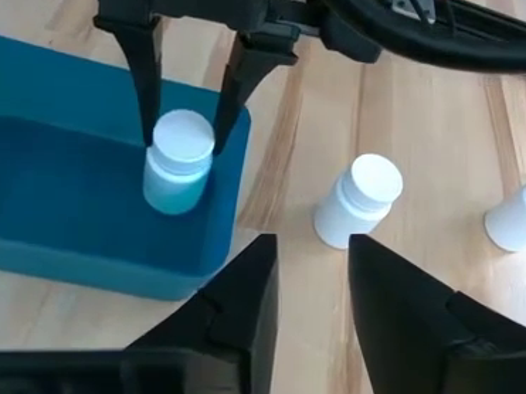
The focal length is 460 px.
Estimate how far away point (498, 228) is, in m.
0.37
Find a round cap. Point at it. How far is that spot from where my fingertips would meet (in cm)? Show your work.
Where the fingertips would meet: at (323, 258), depth: about 10.9 cm
Round cap: at (183, 132), depth: about 26.9 cm
Forward = object depth - fingertip depth = 26.9 - 10.9 = 16.0 cm
Right of the fingertips: about -6.6 cm
Down from the fingertips: about -4.6 cm
Straight-line distance = sqrt(forward^2 + right^2 + down^2) = sqrt(16.0^2 + (-6.6)^2 + (-4.6)^2) = 17.9 cm
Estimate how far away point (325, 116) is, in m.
0.41
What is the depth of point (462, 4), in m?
0.53
